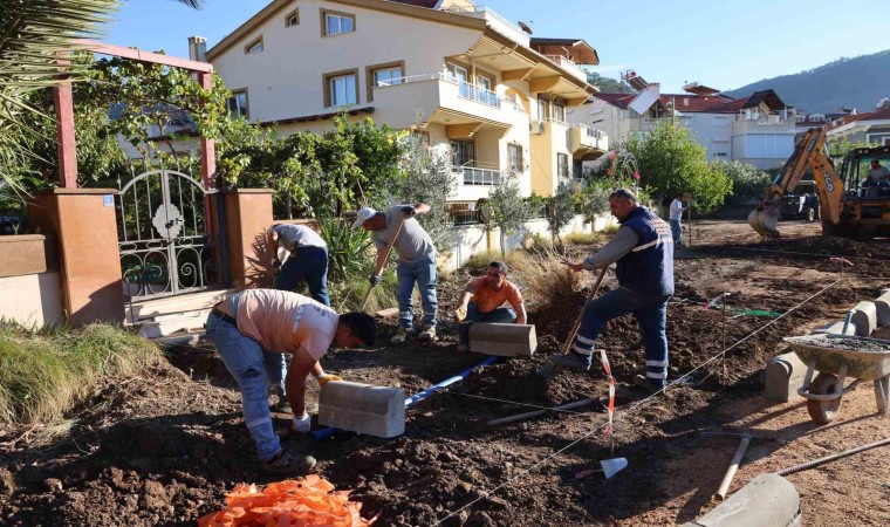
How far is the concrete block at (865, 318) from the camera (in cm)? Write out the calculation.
Edges: (865, 300), (865, 336)
Real size ~ 37.8 cm
Apparent size = 336 - 300 = 36 px
Focal length ~ 640 px
Depth = focal length * real size / apparent size = 640 * 37.8 / 36 = 672.0 cm
